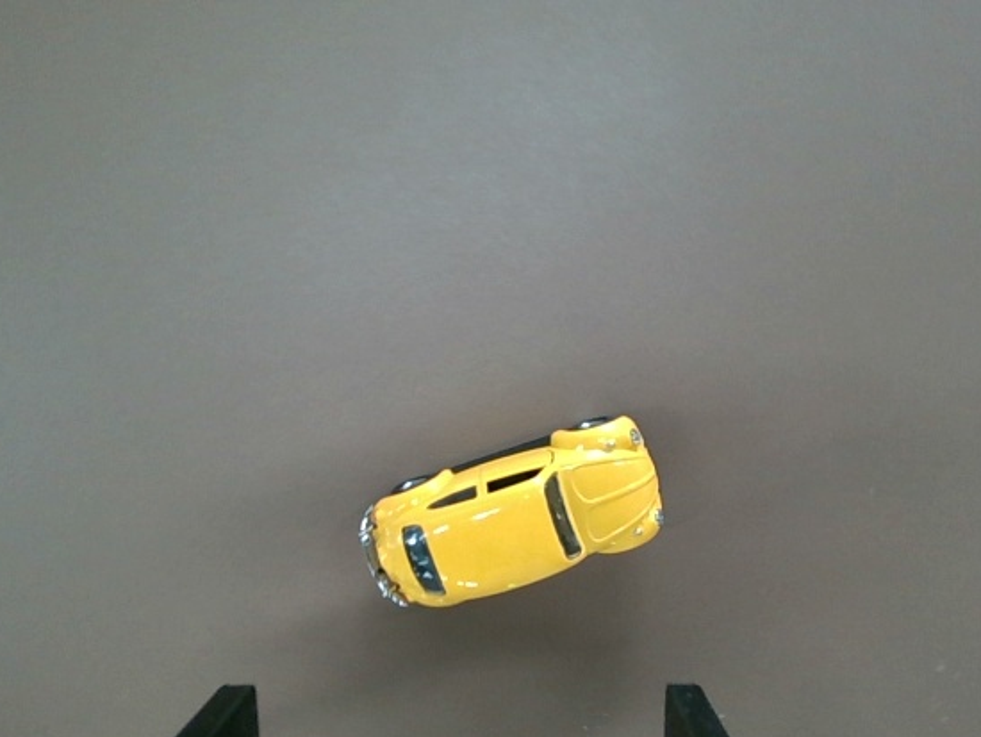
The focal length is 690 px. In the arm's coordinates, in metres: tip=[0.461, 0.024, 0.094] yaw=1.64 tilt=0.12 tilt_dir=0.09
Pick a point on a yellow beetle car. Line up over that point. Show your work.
Yellow beetle car: at (503, 521)
Where the gripper would land: (475, 577)
Gap right in the picture ~ 0.009 m
Gap up in the picture ~ 0.019 m
Picture right, in the arm's axes = (cos(yaw), sin(yaw)) = (cos(1.64), sin(1.64)) = (-0.069, 0.998)
Picture up, in the arm's axes = (-sin(yaw), cos(yaw)) = (-0.998, -0.069)
Move = gap right * picture right + gap up * picture up = 0.009 * (-0.069, 0.998) + 0.019 * (-0.998, -0.069) = (-0.020, 0.008) m
Target = tip + move = (0.461, 0.024) + (-0.020, 0.008) = (0.441, 0.032) m
Distance to move = sqrt((-0.020)**2 + 0.008**2) = 0.022 m
Lined up already (within 0.02 m)? 0.022 >= 0.02, so no
